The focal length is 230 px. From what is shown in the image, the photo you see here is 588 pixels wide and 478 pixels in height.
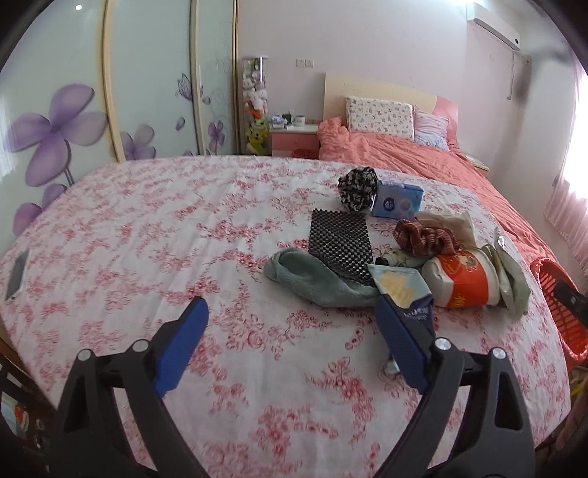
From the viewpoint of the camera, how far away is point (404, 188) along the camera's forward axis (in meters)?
0.29

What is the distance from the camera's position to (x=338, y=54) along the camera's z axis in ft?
5.18

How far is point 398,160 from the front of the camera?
1.34 m

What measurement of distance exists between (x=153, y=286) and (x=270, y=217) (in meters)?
0.18

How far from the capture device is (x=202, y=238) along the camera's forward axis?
27.0cm

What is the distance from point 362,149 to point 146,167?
52.62 inches

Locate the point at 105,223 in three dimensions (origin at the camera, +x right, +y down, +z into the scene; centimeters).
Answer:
(-32.8, -3.0, 29.3)

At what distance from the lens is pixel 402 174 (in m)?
0.46

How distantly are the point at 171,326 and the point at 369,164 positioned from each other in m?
1.30

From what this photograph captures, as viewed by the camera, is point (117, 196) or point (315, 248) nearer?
point (315, 248)

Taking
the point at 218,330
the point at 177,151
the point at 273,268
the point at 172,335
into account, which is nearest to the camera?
the point at 172,335

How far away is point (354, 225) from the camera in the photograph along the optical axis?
30.2 centimetres

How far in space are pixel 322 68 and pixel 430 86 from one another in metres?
1.16

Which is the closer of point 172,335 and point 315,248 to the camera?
point 172,335

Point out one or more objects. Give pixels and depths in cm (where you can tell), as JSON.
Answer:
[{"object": "teal cloth", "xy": [312, 276], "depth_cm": 21.0}, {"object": "blue box", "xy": [397, 200], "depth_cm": 29.8}, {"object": "black-and-white scrunchie", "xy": [358, 188], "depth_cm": 30.3}, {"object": "flowered table", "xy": [147, 221], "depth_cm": 29.7}, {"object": "brown scrunchie", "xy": [423, 235], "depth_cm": 22.0}, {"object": "black mesh mat", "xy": [340, 246]}]

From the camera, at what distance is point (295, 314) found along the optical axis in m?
0.20

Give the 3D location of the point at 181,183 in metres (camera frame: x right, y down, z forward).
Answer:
(-0.217, -0.112, 0.393)

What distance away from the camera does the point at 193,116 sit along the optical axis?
1285 millimetres
